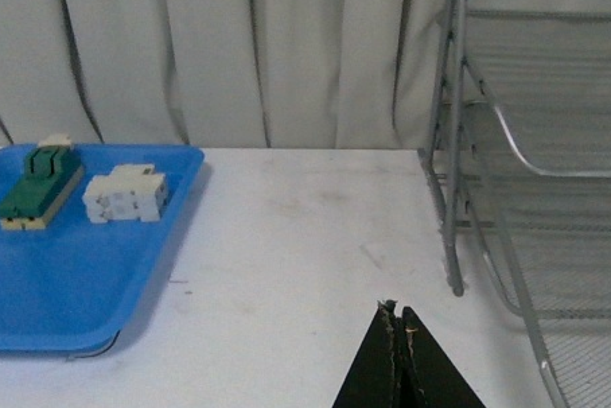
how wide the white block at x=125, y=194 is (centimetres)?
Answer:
approximately 8.3 cm
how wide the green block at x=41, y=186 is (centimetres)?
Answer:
approximately 5.7 cm
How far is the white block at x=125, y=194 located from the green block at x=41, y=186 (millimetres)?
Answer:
approximately 103 mm
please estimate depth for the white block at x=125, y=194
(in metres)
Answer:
approximately 0.550 m
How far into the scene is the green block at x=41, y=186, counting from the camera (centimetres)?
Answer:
approximately 57.2 cm
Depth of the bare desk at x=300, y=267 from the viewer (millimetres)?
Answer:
approximately 508 mm
